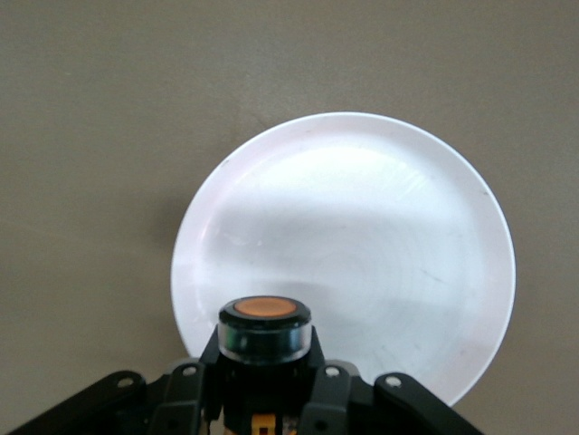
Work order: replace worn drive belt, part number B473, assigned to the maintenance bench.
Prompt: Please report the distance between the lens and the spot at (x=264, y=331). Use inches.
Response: 4.5 inches.

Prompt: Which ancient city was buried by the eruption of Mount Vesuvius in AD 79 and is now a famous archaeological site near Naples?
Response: Pompeii

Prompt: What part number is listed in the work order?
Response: The part number listed is B473.

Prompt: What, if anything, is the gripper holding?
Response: It is holding a dark cylindrical object with a silvery band and an orange circle on top.

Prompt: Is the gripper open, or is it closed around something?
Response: The gripper is closed around an object.

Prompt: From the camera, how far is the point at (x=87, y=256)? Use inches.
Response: 8.2 inches.

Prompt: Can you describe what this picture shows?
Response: A black gripper holds a small dark cylinder with an orange top over a round white plate on a plain brownish surface.

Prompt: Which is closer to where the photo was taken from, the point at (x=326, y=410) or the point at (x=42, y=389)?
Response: The point at (x=326, y=410).

